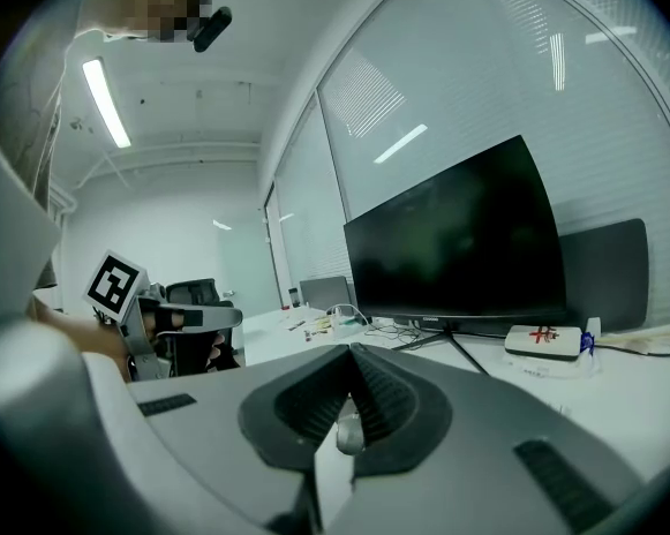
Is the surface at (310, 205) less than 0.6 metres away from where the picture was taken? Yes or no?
No.
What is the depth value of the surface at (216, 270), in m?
2.47 metres or so.
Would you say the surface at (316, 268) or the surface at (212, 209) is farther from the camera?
The surface at (212, 209) sits farther back.
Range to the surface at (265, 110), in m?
2.03 metres or so.
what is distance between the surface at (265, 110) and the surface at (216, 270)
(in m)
Straight line: 2.59 metres.
